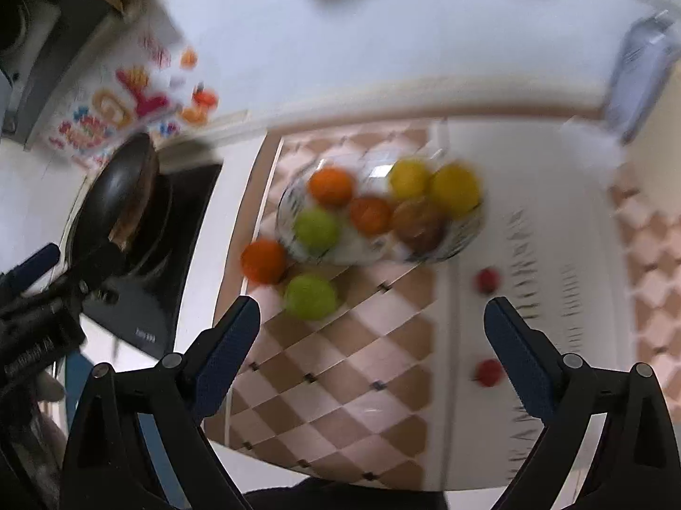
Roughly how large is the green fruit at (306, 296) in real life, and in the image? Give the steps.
Actual size ≈ 6.0 cm
Edges: (286, 288), (336, 308)
Apparent size = √((336 − 286)² + (308 − 288)²) = 54 px
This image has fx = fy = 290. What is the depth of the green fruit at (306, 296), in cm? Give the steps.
Depth = focal length × actual size ÷ apparent size = 290 × 6.0 ÷ 54 = 32.2 cm
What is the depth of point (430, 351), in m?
0.293
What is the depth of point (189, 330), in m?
0.367
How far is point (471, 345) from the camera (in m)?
0.286
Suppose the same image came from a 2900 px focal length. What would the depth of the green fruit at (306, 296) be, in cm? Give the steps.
Depth = focal length × actual size ÷ apparent size = 2900 × 6.0 ÷ 54 = 322.2 cm
